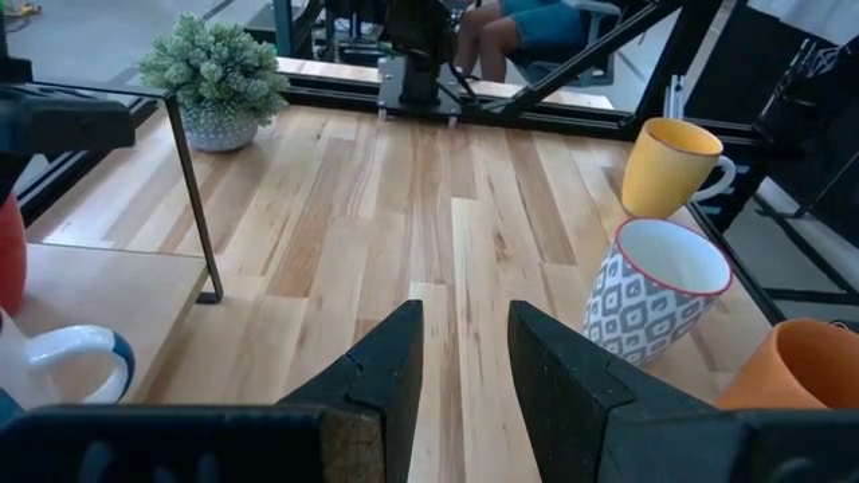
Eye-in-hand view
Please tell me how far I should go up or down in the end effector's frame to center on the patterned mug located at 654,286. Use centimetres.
Move the gripper 7 centimetres down.
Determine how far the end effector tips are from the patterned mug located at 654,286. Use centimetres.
The patterned mug located at 654,286 is 24 centimetres away.
